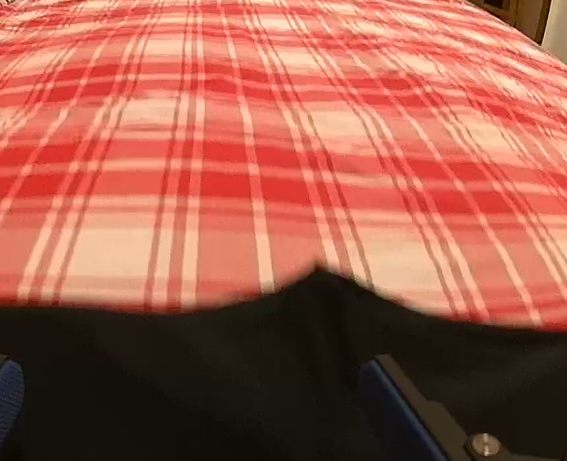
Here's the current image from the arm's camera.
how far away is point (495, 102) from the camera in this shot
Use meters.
0.449 m
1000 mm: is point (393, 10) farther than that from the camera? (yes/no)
No
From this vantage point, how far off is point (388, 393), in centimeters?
9.2 cm
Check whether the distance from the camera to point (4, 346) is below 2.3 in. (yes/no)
No
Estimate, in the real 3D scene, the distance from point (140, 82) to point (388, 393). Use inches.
15.0 in
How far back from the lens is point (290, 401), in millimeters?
142 mm
